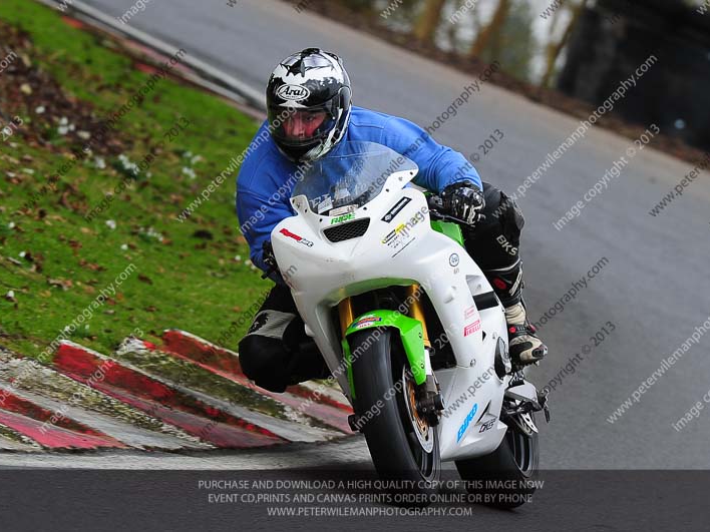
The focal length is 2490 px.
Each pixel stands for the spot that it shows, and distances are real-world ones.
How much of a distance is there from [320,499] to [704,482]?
440 cm

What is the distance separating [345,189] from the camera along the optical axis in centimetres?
1020

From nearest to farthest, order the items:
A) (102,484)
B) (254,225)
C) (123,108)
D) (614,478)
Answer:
(102,484) < (254,225) < (614,478) < (123,108)

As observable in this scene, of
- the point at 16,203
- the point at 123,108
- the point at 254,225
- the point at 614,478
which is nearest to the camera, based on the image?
the point at 254,225

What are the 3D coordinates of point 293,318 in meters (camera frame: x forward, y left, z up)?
(11.56, 0.29, -0.24)

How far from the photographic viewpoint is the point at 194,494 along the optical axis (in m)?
9.20

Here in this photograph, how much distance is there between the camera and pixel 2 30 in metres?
24.0

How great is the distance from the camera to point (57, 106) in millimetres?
21986

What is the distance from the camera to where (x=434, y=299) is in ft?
33.3

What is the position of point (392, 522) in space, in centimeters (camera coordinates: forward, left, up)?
(930, -14, -96)

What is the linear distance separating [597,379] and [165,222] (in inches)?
151

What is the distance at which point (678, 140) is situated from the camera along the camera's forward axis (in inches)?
1294

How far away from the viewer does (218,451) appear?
11325 mm

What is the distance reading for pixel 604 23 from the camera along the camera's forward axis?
116ft

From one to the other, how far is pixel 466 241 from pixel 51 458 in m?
2.68

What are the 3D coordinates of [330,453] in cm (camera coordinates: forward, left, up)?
(1245, 12, -94)

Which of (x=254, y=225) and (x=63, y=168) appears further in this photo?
(x=63, y=168)

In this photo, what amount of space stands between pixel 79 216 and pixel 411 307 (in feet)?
26.7

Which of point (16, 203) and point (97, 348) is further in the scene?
point (16, 203)

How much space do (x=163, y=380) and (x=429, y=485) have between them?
3684 millimetres

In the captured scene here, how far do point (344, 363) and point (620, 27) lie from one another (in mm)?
25059

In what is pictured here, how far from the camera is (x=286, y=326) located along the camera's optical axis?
11.5 meters
